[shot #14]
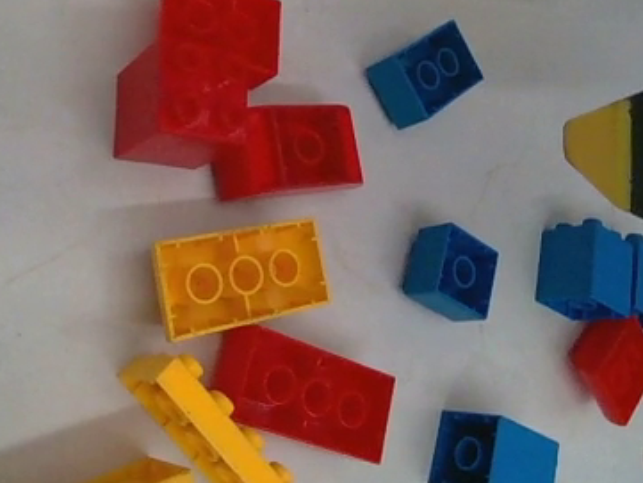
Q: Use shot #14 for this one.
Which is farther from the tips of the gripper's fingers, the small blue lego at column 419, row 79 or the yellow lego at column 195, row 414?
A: small blue lego
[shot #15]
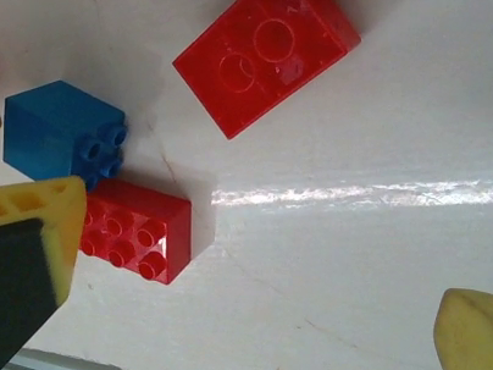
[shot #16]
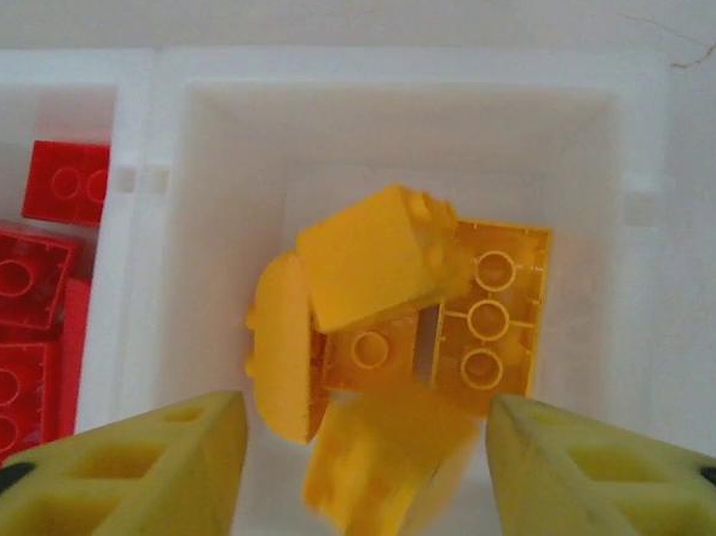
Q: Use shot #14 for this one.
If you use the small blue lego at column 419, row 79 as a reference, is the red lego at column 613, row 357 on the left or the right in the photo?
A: right
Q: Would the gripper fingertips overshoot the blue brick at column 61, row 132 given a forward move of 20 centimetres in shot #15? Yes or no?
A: yes
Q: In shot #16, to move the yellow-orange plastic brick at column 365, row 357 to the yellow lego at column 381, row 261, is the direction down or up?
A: up
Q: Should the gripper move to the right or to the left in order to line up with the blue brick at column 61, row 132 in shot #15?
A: left
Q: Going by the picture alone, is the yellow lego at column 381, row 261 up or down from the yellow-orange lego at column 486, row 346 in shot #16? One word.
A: up
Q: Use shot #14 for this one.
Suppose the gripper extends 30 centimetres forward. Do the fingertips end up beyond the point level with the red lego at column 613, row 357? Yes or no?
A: yes
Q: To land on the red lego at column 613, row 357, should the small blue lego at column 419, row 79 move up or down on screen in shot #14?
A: down
